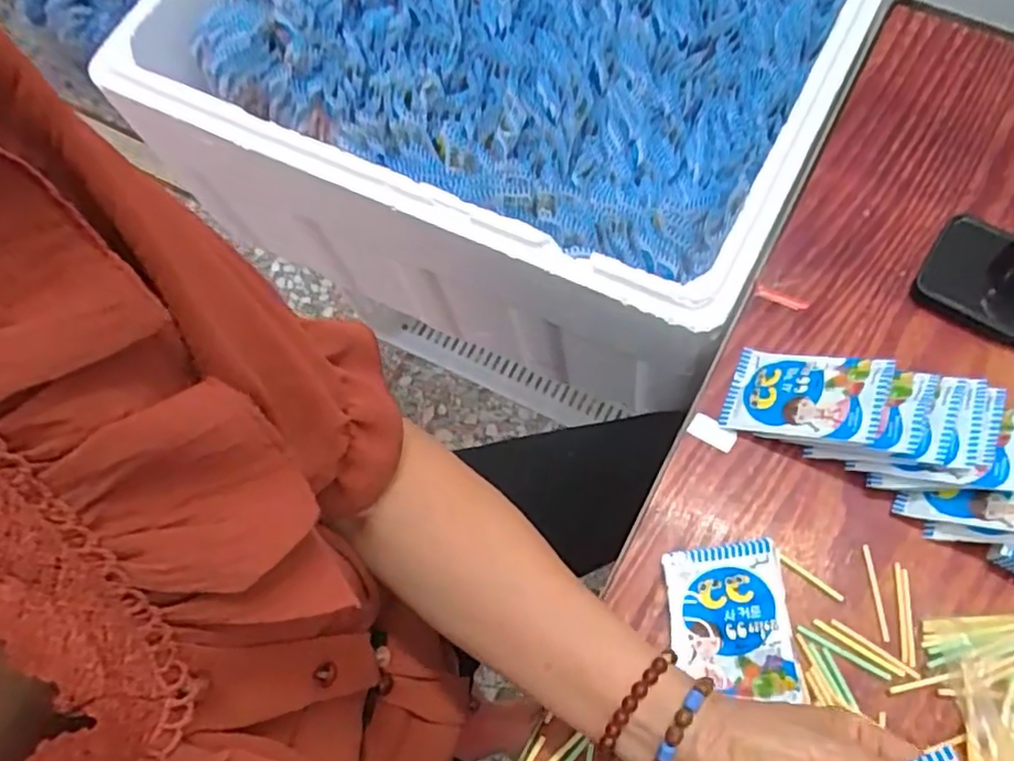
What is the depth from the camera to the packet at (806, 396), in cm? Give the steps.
Edges: (726, 392), (884, 404)
True span across the view ≈ 10.6 cm
Apparent span = √((884 − 726)² + (404 − 392)²) = 158 px
Focal length ≈ 680 px
Depth = focal length × true span / apparent span = 680 × 10.6 / 158 = 45.6 cm
